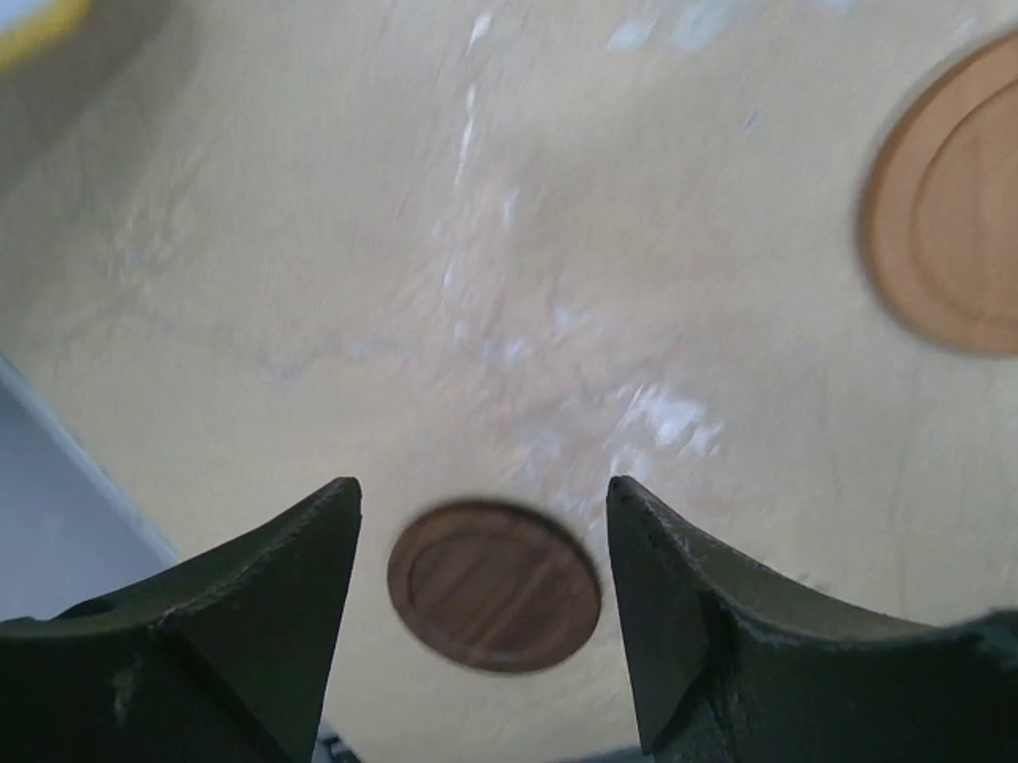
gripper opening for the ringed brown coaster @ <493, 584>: 8.8 centimeters.
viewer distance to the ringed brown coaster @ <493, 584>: 25.2 centimeters.
